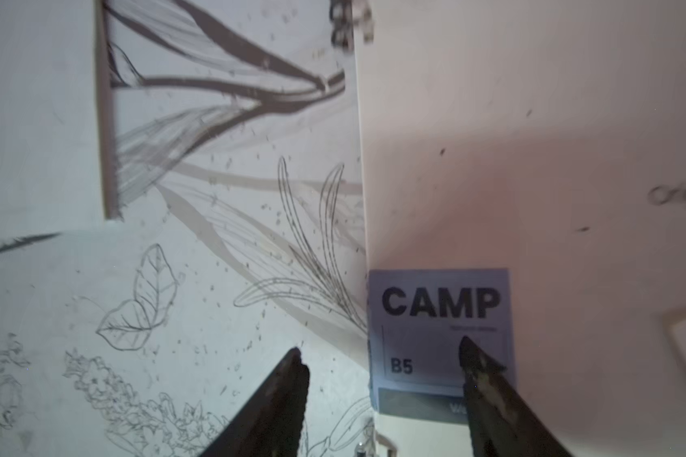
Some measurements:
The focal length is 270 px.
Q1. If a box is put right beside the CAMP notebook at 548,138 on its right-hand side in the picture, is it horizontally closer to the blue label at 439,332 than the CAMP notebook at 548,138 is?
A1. No

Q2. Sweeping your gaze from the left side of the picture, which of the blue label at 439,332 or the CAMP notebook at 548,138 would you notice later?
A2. The CAMP notebook

